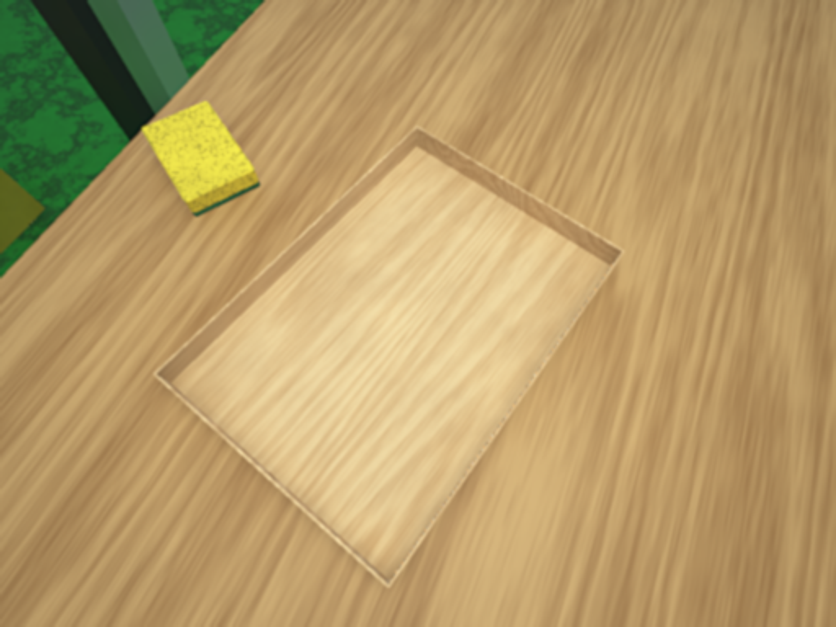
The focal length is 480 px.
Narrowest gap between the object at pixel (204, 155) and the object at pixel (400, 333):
8.8 centimetres
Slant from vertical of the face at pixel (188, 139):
90°
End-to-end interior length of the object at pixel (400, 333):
32.9 centimetres
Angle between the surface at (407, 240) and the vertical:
90°
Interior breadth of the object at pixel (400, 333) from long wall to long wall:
23.3 centimetres
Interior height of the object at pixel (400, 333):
2.6 centimetres
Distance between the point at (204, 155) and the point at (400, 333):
26.0 centimetres
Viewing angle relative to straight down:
24°
